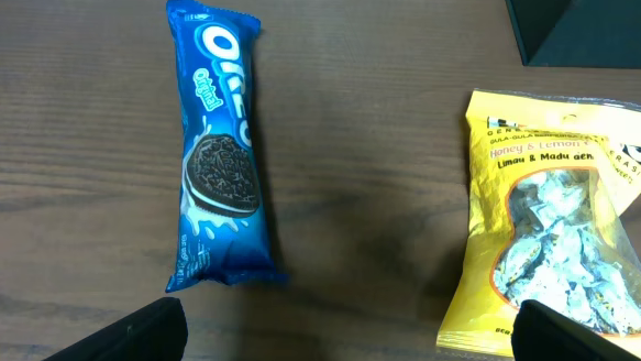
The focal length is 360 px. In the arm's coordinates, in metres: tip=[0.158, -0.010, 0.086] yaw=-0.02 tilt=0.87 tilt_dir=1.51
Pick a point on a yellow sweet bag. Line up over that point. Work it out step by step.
Yellow sweet bag: pixel (570, 153)
Going straight down, the gripper lands at: (335, 331)
Error right in the image: about 0.115 m
Error up in the image: about 0.082 m
Image right, in the arm's axes = (cos(yaw), sin(yaw)) = (cos(-0.02), sin(-0.02)) = (1.000, -0.020)
Image up, in the arm's axes = (-sin(yaw), cos(yaw)) = (0.020, 1.000)
Move = error right * image right + error up * image up = 0.115 * (1.000, -0.020) + 0.082 * (0.020, 1.000) = (0.117, 0.080) m
Goal = tip + move = (0.158, -0.010) + (0.117, 0.080) = (0.275, 0.070) m
Length of the move = sqrt(0.117^2 + 0.080^2) = 0.142 m
Lined up to begin with (within 0.02 m)? 0.142 >= 0.02, so no
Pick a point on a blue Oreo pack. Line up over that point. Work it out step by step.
Blue Oreo pack: pixel (223, 234)
Going straight down, the gripper lands at: (335, 331)
Error right in the image: about -0.053 m
Error up in the image: about 0.039 m
Image right, in the arm's axes = (cos(yaw), sin(yaw)) = (cos(-0.02), sin(-0.02)) = (1.000, -0.020)
Image up, in the arm's axes = (-sin(yaw), cos(yaw)) = (0.020, 1.000)
Move = error right * image right + error up * image up = -0.053 * (1.000, -0.020) + 0.039 * (0.020, 1.000) = (-0.052, 0.040) m
Goal = tip + move = (0.158, -0.010) + (-0.052, 0.040) = (0.106, 0.030) m
Length of the move = sqrt((-0.052)^2 + 0.040^2) = 0.066 m
Lined up to begin with (within 0.02 m)? 0.066 >= 0.02, so no
